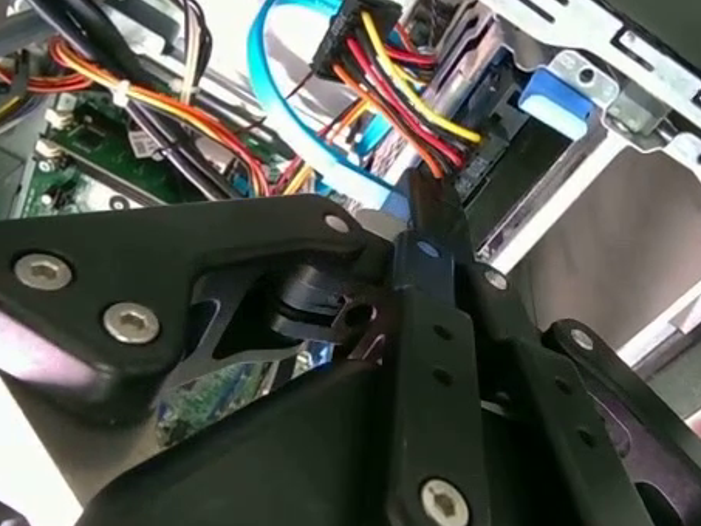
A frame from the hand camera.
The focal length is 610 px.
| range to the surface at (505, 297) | 12.1 centimetres |
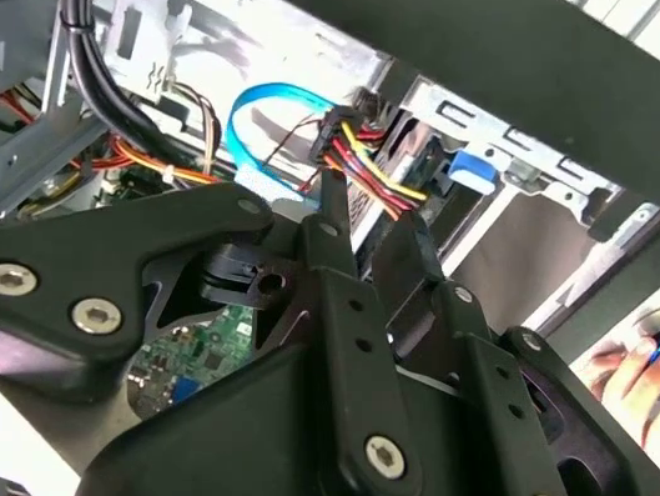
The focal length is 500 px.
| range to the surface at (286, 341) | 9.7 centimetres |
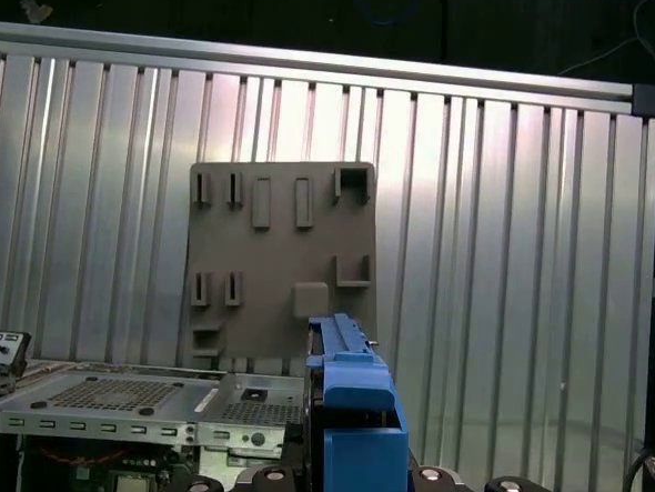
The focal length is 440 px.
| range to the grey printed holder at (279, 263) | 48.5 centimetres |
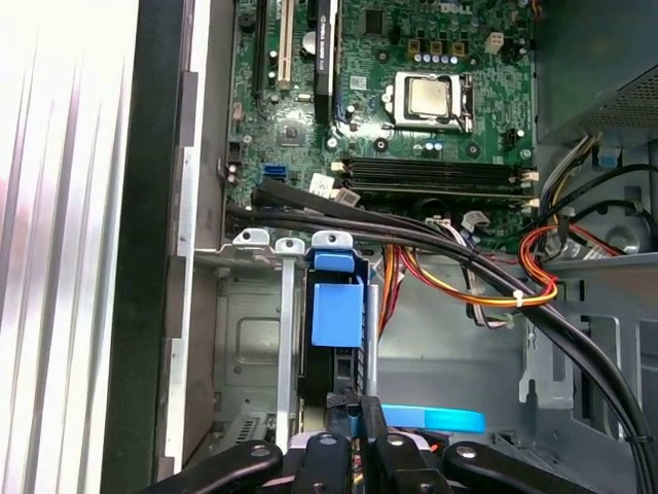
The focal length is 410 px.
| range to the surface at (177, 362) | 15.6 centimetres |
